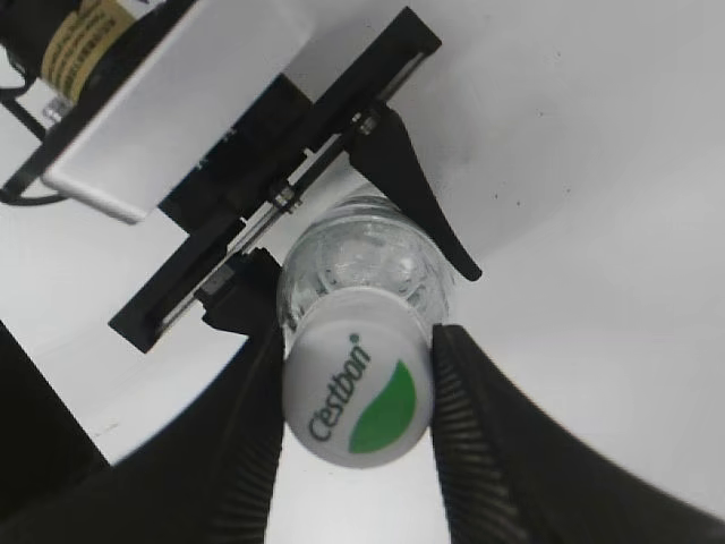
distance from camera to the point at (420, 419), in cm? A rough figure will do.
The camera is 11cm from the point at (420, 419).

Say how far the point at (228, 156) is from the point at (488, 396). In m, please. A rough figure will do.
Straight line: 0.12m.

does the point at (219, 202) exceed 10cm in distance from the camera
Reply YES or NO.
YES

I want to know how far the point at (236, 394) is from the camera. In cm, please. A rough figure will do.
I'd say 9cm.

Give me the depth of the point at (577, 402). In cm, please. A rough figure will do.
Approximately 30cm.

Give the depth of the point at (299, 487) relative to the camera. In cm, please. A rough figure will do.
31cm or so.

